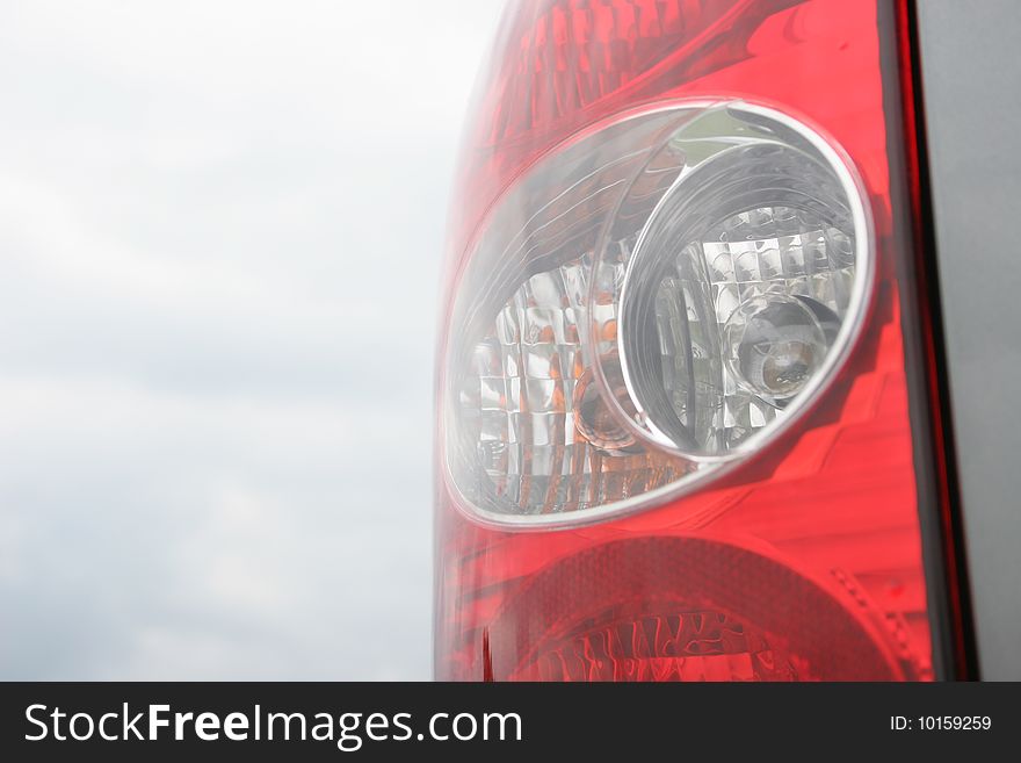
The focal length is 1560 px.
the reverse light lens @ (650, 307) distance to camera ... 17.1 inches.
